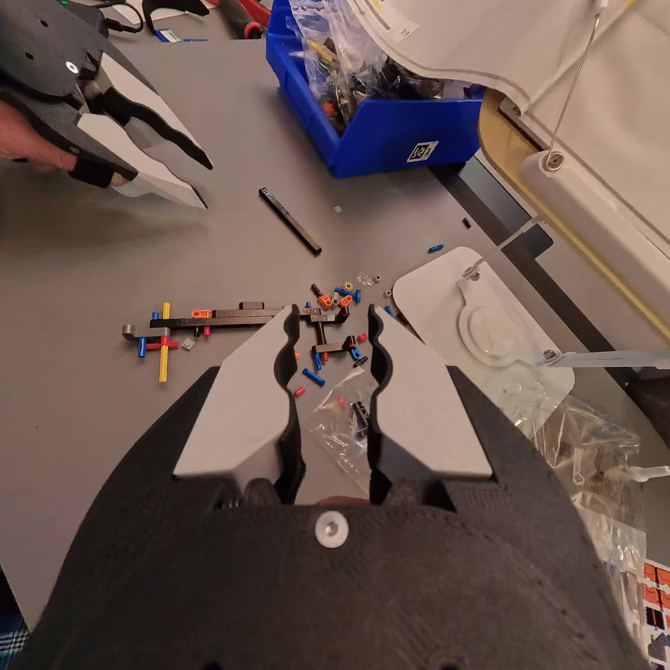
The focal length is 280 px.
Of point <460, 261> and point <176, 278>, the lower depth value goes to point <176, 278>.
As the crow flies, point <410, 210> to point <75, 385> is 41.1cm.
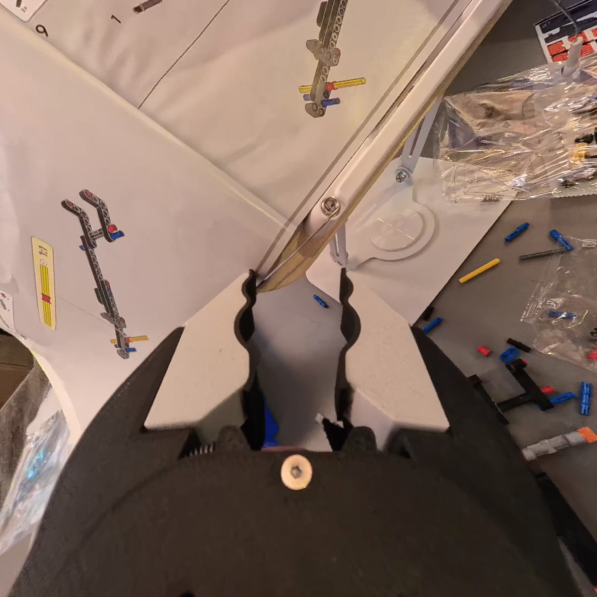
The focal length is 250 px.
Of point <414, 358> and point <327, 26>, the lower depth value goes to point <414, 358>.
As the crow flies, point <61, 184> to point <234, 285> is 11.5cm.
